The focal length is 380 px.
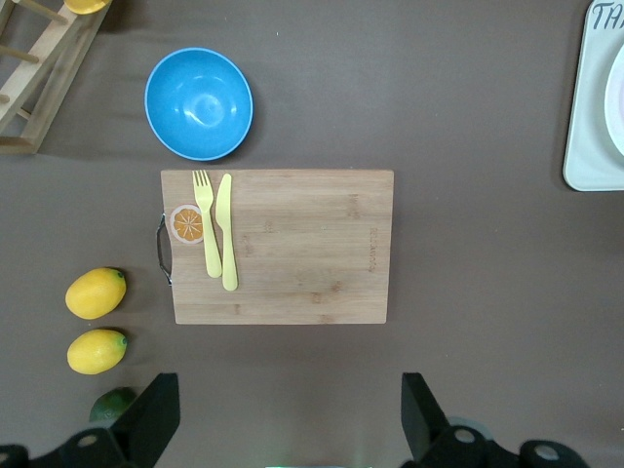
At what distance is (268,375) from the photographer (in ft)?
2.06

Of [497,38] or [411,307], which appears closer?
[497,38]

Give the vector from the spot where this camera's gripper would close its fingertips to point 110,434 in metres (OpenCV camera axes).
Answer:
(-0.049, -0.005, -0.055)

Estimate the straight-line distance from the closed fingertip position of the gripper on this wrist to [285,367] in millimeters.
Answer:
485

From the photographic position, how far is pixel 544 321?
60.9 centimetres

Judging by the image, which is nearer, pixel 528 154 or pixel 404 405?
pixel 404 405

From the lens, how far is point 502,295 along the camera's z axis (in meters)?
0.60

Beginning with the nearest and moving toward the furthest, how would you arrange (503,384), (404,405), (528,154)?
(404,405)
(528,154)
(503,384)

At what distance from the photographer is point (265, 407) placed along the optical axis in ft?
2.11

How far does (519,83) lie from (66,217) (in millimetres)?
682

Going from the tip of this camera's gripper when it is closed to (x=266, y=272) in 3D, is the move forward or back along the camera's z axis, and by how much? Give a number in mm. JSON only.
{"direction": "forward", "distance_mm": 407}

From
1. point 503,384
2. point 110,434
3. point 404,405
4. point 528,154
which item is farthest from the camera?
point 503,384

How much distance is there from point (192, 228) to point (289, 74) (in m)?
0.26

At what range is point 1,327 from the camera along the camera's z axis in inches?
23.59

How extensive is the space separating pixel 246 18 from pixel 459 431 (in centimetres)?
54.1

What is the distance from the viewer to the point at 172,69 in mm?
479

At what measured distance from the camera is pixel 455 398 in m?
0.64

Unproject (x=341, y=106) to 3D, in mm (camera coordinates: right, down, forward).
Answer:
(37, -184, 527)

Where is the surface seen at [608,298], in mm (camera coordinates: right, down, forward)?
(472, 97, 601)

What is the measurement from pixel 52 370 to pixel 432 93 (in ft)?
2.42

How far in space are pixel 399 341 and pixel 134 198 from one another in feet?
1.53

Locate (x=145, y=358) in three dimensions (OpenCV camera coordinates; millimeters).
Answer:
(-278, 197, 616)

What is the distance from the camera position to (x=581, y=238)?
22.74 inches

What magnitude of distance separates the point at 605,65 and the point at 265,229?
0.53 meters

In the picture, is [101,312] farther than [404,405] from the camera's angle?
Yes

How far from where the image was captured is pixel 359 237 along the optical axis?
55.9cm

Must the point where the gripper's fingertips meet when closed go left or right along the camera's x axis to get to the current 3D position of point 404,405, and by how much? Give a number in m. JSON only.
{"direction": "right", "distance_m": 0.045}
